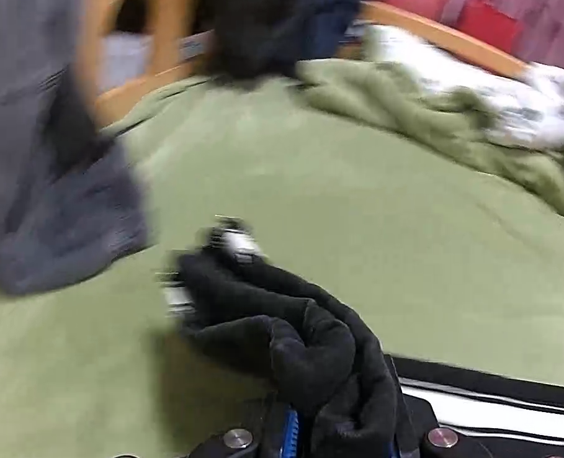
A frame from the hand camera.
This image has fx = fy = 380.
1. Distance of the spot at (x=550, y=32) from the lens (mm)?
About 1753 mm from the camera.
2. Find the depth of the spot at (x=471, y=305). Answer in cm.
About 39.7 cm from the camera.
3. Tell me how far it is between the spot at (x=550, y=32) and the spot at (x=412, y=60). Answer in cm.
That's roughly 187.8 cm.
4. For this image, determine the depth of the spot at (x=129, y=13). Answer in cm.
55.9 cm or so.
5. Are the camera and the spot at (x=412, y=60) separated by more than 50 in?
no
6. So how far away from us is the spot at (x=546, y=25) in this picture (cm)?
Looks like 173.5 cm.
